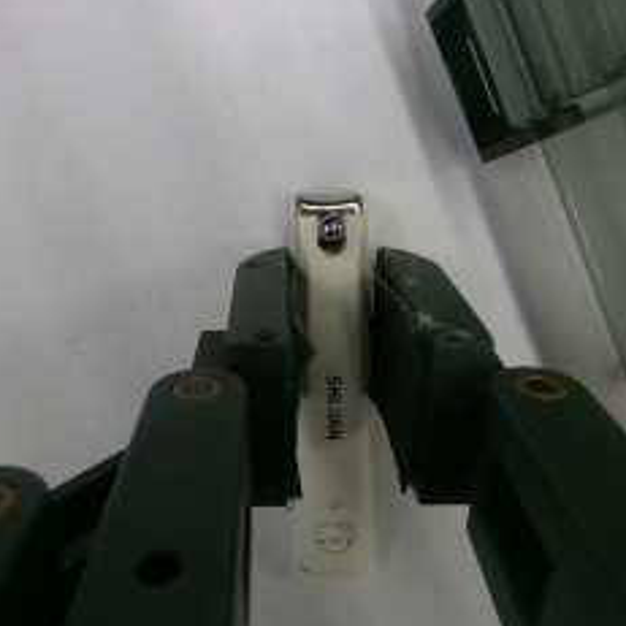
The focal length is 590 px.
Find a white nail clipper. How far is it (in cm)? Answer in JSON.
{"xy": [334, 524], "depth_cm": 9.4}
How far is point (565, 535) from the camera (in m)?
0.054
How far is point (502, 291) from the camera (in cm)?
10.7
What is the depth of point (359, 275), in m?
0.089
